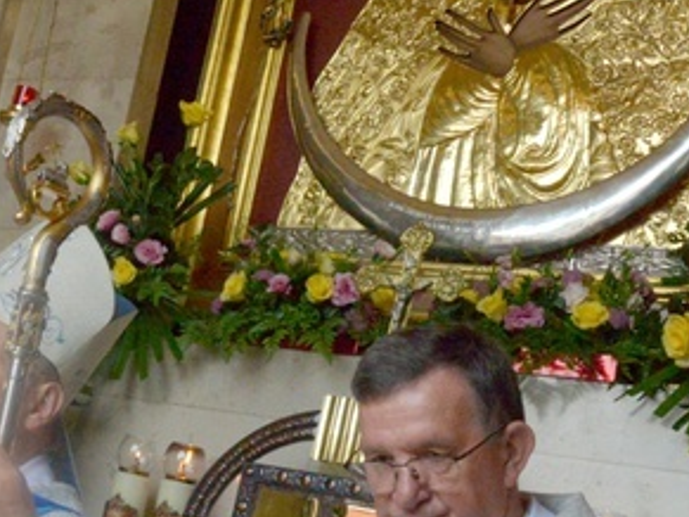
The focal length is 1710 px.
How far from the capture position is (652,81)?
5.24 meters

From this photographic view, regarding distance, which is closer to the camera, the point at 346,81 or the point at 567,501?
the point at 567,501

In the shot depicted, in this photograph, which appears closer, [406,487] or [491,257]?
[406,487]

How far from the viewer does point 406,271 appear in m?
4.24

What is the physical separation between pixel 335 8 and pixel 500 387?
3393 mm

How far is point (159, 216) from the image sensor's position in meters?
5.39

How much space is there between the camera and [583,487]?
15.1 feet

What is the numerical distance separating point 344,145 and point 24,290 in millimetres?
2936

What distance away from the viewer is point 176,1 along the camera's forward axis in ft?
19.9

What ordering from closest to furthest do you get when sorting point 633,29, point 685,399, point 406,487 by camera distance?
1. point 406,487
2. point 685,399
3. point 633,29

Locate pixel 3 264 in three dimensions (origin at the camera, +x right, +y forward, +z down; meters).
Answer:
(-0.68, 3.36, 0.01)

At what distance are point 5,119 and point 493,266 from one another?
178cm

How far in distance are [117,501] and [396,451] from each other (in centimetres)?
227

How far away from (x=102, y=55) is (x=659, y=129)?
198 cm

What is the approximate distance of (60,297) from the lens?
134 inches

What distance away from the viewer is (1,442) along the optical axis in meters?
2.73

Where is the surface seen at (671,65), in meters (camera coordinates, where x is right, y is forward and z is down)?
(0.96, 5.25, -0.57)

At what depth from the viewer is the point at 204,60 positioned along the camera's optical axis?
6.03 meters

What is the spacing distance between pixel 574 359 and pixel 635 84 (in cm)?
104

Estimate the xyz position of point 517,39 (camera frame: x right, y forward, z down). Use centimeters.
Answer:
(54, 549, -69)

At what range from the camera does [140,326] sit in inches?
210

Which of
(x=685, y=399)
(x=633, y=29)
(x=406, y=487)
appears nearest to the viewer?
(x=406, y=487)
